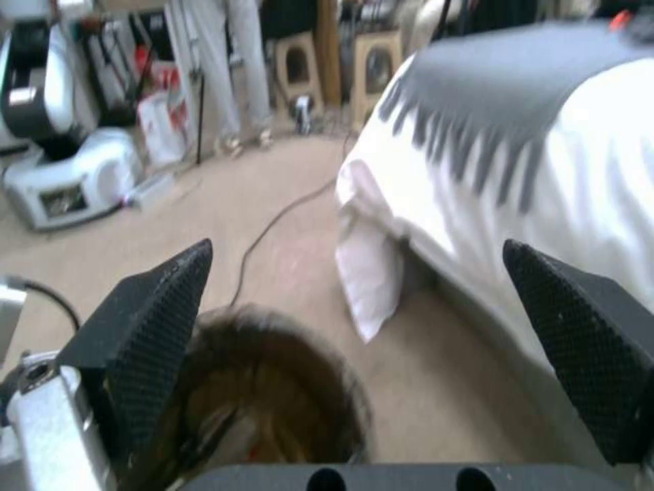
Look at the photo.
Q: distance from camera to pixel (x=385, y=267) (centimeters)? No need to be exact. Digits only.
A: 98
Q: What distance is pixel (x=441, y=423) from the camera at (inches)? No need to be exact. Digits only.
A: 30
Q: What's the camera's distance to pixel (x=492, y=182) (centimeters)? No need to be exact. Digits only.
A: 55
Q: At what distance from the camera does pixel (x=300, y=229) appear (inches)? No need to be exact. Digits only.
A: 57
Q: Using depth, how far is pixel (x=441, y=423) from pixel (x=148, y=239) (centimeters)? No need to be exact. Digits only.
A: 145
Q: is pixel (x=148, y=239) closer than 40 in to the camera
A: No
